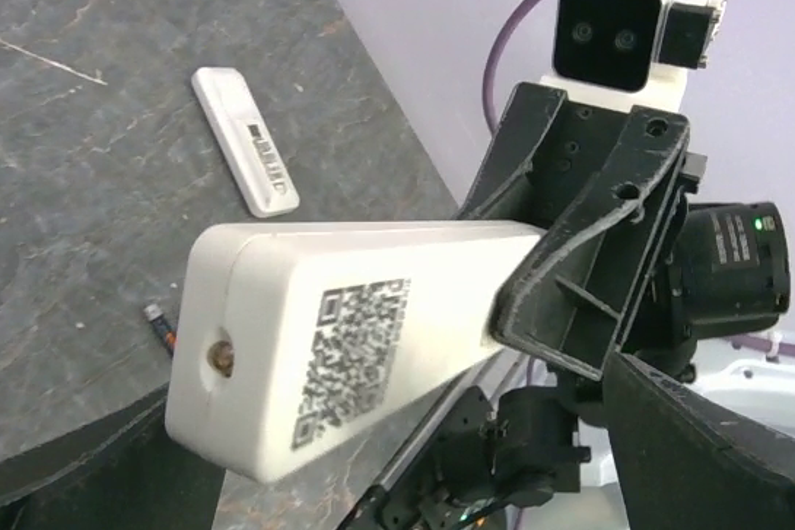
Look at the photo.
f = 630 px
Operator: how much to nudge the hand left or right for the barcode label at <359, 323>
Robot: left by 0.9 centimeters
Operator: How close are the fingertips to the white remote, distance-wise?
Robot: 40.3 centimeters
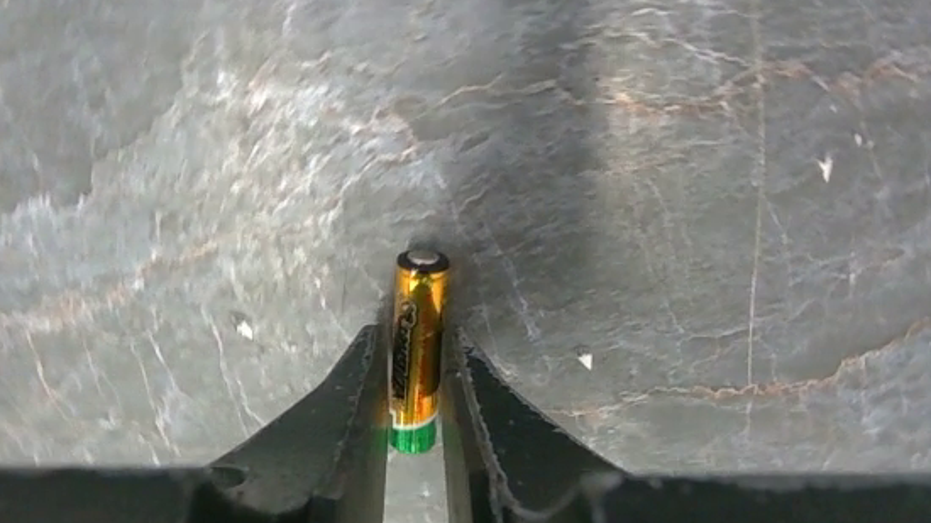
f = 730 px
Operator: How close are the fingertips to the battery, distance-wise?
Robot: 1.1 centimeters
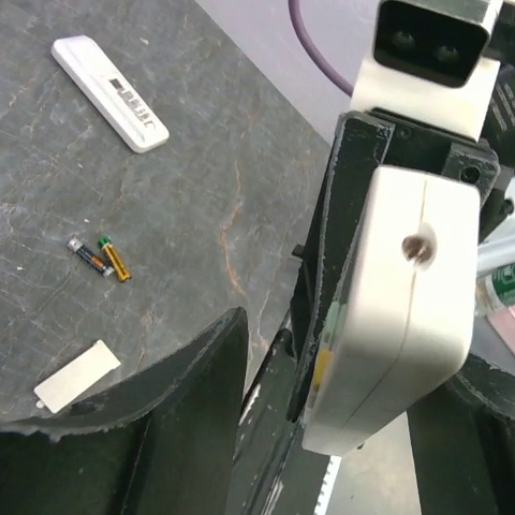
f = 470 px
Operator: How close are the fingertips to the white remote control at <94, 74>, distance-wise?
Robot: 43.6 centimeters
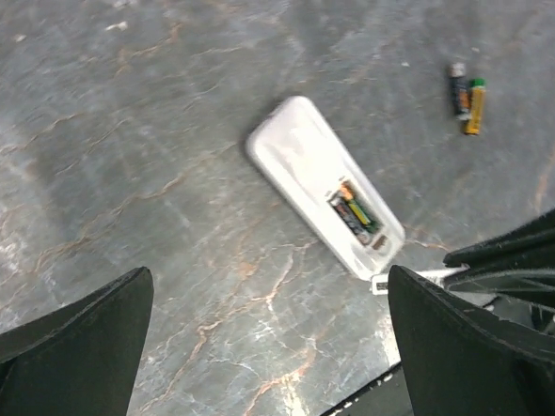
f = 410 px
Operator: How close are the fingertips to the dark battery at <460, 96>, distance-wise?
Robot: 23.7 centimeters
